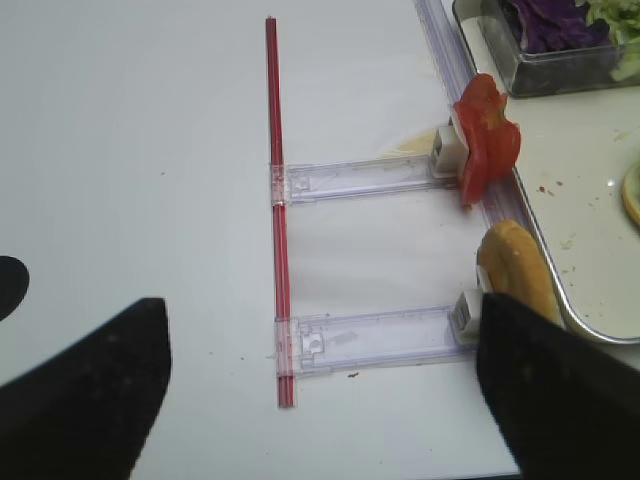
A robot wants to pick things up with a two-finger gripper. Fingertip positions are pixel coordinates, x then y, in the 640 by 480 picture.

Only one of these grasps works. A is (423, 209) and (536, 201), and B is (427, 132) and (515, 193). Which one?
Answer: B

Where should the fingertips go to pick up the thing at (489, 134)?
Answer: [[416, 147], [523, 143]]

